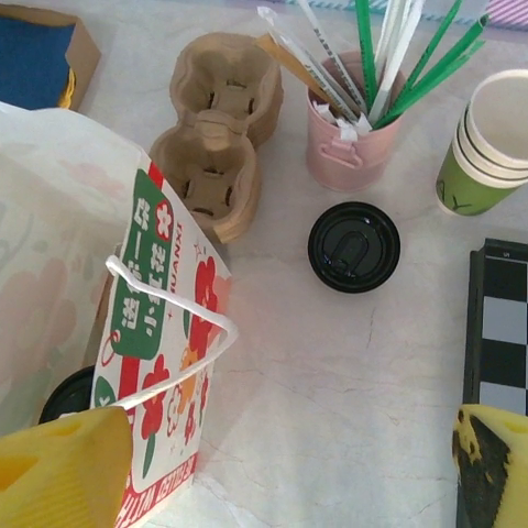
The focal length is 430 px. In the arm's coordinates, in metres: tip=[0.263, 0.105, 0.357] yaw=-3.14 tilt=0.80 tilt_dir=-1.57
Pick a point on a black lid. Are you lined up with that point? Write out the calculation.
Black lid: at (353, 239)
Spot straight below the gripper: (290, 421)
Offset right in the picture ≈ 0.067 m
Offset up in the picture ≈ 0.175 m
Picture right, in the arm's axes = (cos(yaw), sin(yaw)) = (cos(-3.14), sin(-3.14)) = (-1.000, -0.002)
Picture up, in the arm's axes = (-sin(yaw), cos(yaw)) = (0.002, -1.000)
Move = offset right × picture right + offset up × picture up = 0.067 × (-1.000, -0.002) + 0.175 × (0.002, -1.000) = (-0.067, -0.175) m
New position = tip + move = (0.263, 0.105) + (-0.067, -0.175) = (0.196, -0.070) m
Distance to move = √((-0.067)² + (-0.175)²) = 0.187 m
Lined up (within 0.02 m)? 0.187 ≥ 0.02, so no
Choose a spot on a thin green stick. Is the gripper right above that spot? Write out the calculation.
Thin green stick: at (429, 52)
Spot straight below the gripper: (290, 421)
Offset right in the picture ≈ 0.120 m
Offset up in the picture ≈ 0.290 m
Picture right, in the arm's axes = (cos(yaw), sin(yaw)) = (cos(-3.14), sin(-3.14)) = (-1.000, -0.002)
Picture up, in the arm's axes = (-sin(yaw), cos(yaw)) = (0.002, -1.000)
Move = offset right × picture right + offset up × picture up = 0.120 × (-1.000, -0.002) + 0.290 × (0.002, -1.000) = (-0.119, -0.290) m
New position = tip + move = (0.263, 0.105) + (-0.119, -0.290) = (0.144, -0.185) m
Distance to move = √((-0.119)² + (-0.290)²) = 0.313 m
Lined up (within 0.02 m)? 0.313 ≥ 0.02, so no
